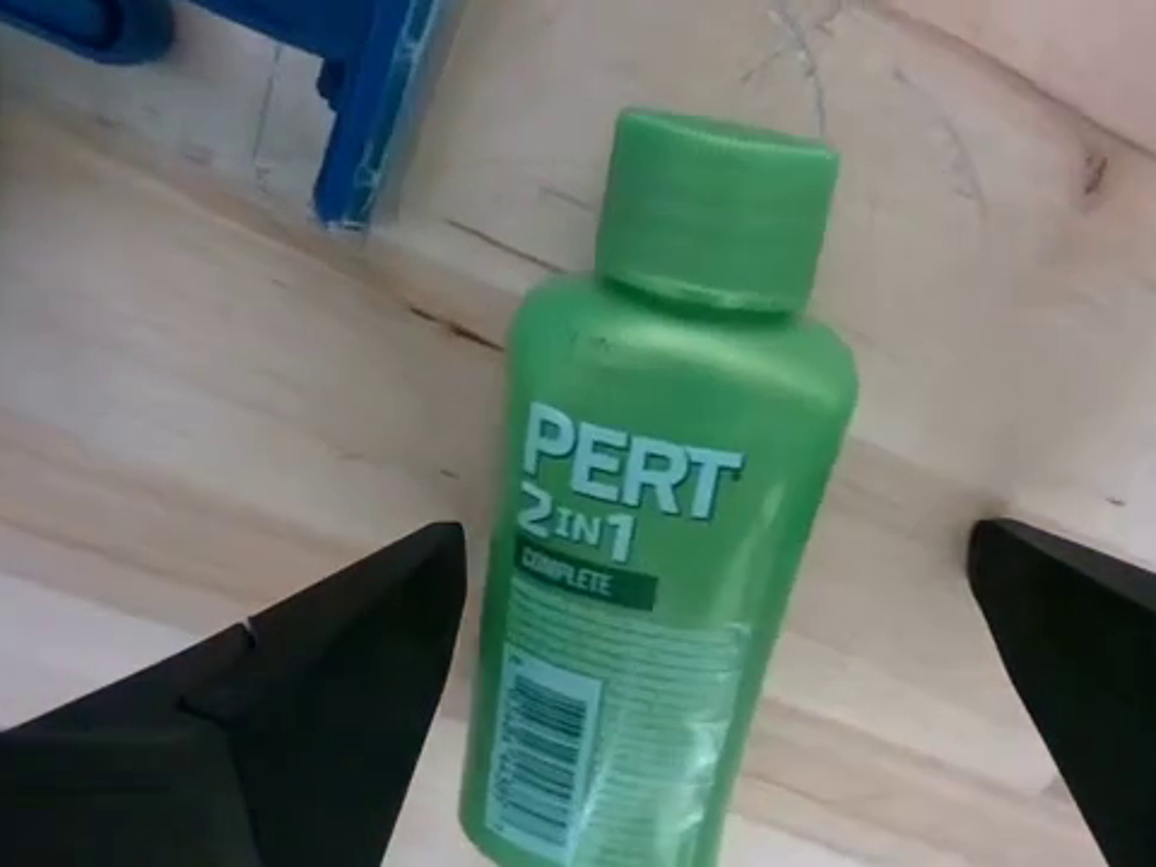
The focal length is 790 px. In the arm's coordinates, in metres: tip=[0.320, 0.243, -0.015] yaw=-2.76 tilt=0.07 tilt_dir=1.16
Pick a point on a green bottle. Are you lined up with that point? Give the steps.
Green bottle: at (634, 521)
Spot straight below the gripper: (744, 564)
Offset right in the picture ≈ -0.013 m
Offset up in the picture ≈ 0.022 m
Picture right, in the arm's axes = (cos(yaw), sin(yaw)) = (cos(-2.76), sin(-2.76)) = (-0.928, -0.372)
Picture up, in the arm's axes = (-sin(yaw), cos(yaw)) = (0.372, -0.928)
Move = offset right · picture right + offset up · picture up = -0.013 · (-0.928, -0.372) + 0.022 · (0.372, -0.928) = (0.020, -0.016) m
New position = tip + move = (0.320, 0.243) + (0.020, -0.016) = (0.340, 0.227) m
Distance to move = √(0.020² + (-0.016)²) = 0.026 m
Lined up (within 0.02 m)? 0.026 ≥ 0.02, so no
